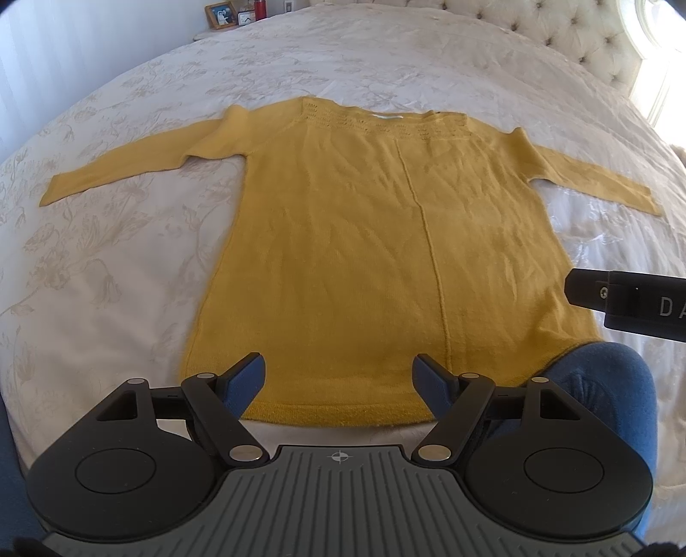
[request] Report the depth value at the spot at 292,309.
A: 253 mm
B: 377 mm
[reply] A
[request] Estimate the distance from the camera to the spot at 116,195.
A: 201 mm
B: 334 mm
[reply] B
[request] Looking at this photo, is the spot at 73,399 farther from the camera than the spot at 139,408?
A: Yes
B: No
[reply] A
[request] I'm trying to figure out if the spot at 330,139 or the spot at 337,424 is closer to the camera. Which?
A: the spot at 337,424
B: the spot at 330,139
[reply] A
[request] Say the depth of the spot at 512,132.
A: 626 mm
B: 881 mm
C: 445 mm
D: 1240 mm
[reply] C
